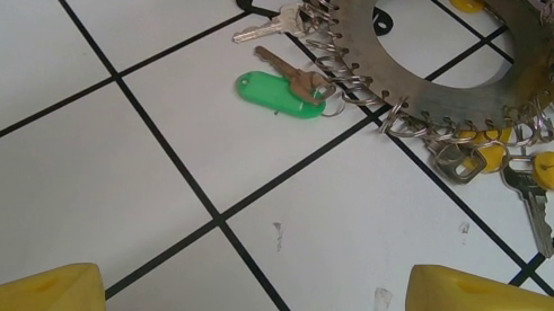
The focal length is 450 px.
To centre the flat steel disc at pixel (x=455, y=98), which direction would be productive to pan, right or left?
=> right
Dragging the mouse pointer from the keys at pixel (x=280, y=92) to the flat steel disc at pixel (x=455, y=98) in this image, which way would it move, left or right?
=> right
